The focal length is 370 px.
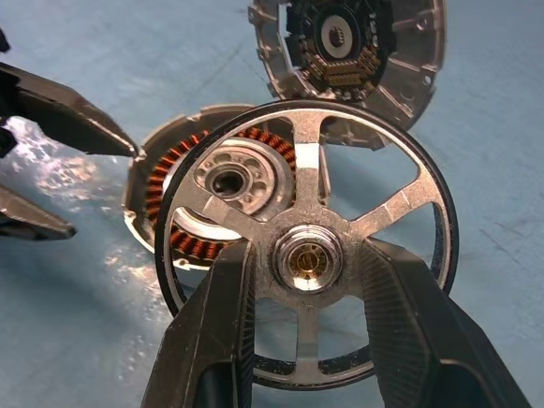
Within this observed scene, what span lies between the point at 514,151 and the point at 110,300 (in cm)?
24.6

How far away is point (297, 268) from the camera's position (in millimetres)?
97

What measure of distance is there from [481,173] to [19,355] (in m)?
0.259

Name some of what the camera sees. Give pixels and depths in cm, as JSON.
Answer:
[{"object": "spoked rotor", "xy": [419, 194], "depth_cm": 9.8}]

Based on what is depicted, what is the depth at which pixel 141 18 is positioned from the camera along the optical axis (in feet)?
1.012

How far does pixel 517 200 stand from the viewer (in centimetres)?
20.5

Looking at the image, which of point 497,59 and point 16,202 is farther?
point 497,59

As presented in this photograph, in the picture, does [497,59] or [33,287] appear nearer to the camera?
[33,287]

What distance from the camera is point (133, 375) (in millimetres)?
157

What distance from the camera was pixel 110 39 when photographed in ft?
0.957

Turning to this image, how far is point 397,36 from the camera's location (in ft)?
0.413

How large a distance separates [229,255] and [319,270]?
0.087 ft

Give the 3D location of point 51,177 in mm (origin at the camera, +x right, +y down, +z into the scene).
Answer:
(-132, -16, 216)

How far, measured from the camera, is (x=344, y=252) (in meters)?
0.097

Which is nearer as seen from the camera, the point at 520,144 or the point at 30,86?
the point at 30,86

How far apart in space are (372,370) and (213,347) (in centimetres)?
6.3

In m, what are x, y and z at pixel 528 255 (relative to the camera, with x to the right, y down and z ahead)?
(0.130, 0.026, 0.186)

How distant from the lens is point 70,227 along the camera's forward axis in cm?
14.6
